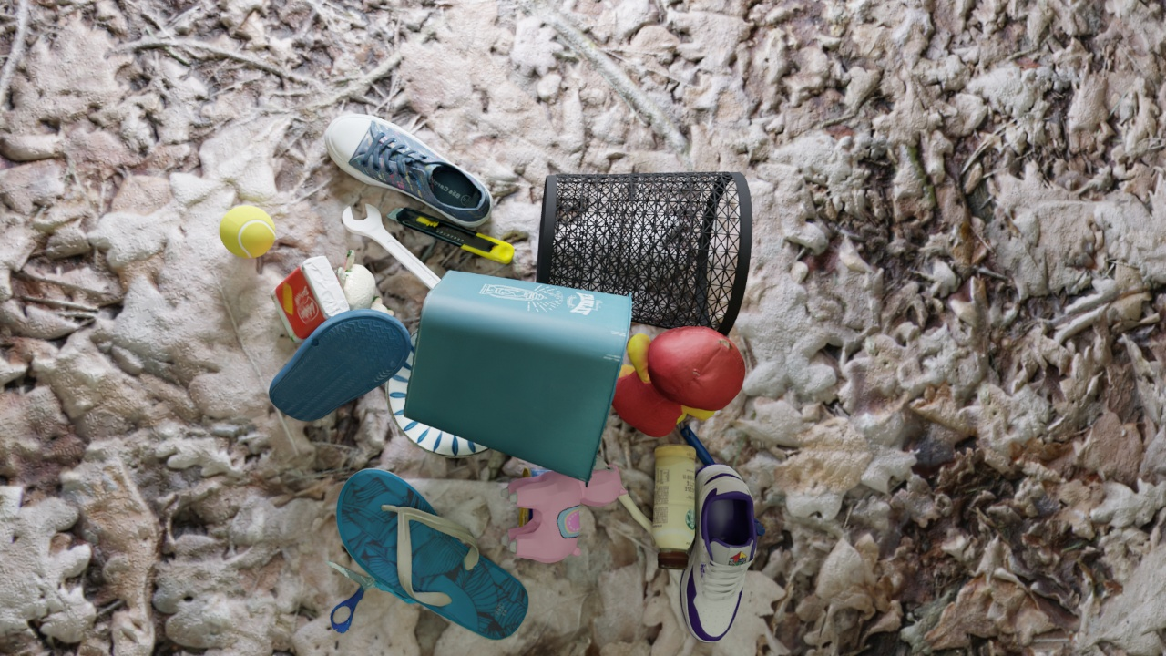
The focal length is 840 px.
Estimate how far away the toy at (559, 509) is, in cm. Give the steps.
Edges: (507, 492), (626, 492)
Physical size across the line of sight ≈ 14.9 cm
Size in the image = 626 - 507 = 119 px
Depth = focal length * physical size / size in the image = 840 * 14.9 / 119 = 105.2 cm
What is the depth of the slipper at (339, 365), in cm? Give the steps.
Edges: (270, 399), (404, 325)
Physical size across the line of sight ≈ 18.7 cm
Size in the image = sqrt((404 - 270)^2 + (399 - 325)^2) = 153 px
Depth = focal length * physical size / size in the image = 840 * 18.7 / 153 = 102.7 cm
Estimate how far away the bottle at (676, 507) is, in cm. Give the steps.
Edges: (673, 444), (672, 569)
Physical size across the line of sight ≈ 16.7 cm
Size in the image = sqrt((673 - 672)^2 + (569 - 444)^2) = 125 px
Depth = focal length * physical size / size in the image = 840 * 16.7 / 125 = 112.2 cm
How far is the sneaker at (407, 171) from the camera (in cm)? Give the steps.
Edges: (325, 130), (491, 203)
Physical size across the line of sight ≈ 23.5 cm
Size in the image = sqrt((491 - 325)^2 + (203 - 130)^2) = 181 px
Depth = focal length * physical size / size in the image = 840 * 23.5 / 181 = 109.1 cm
